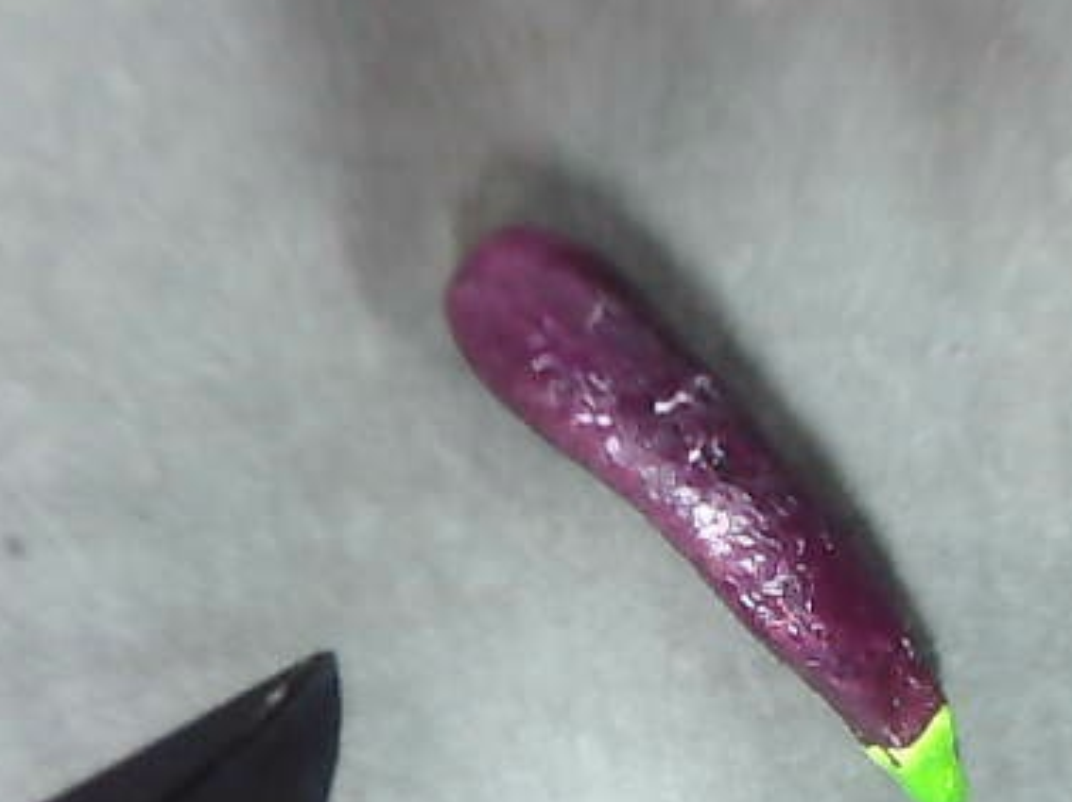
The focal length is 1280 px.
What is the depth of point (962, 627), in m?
0.316
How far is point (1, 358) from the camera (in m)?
0.291
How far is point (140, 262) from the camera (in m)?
0.292
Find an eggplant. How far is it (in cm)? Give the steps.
Position in the image: (693, 494)
Opposite edges: (473, 253), (956, 736)
Size in the image = √((956 − 473)² + (736 − 253)²) = 683 px
Physical size ≈ 15.3 cm
Depth = focal length × physical size / size in the image = 1280 × 15.3 / 683 = 28.7 cm
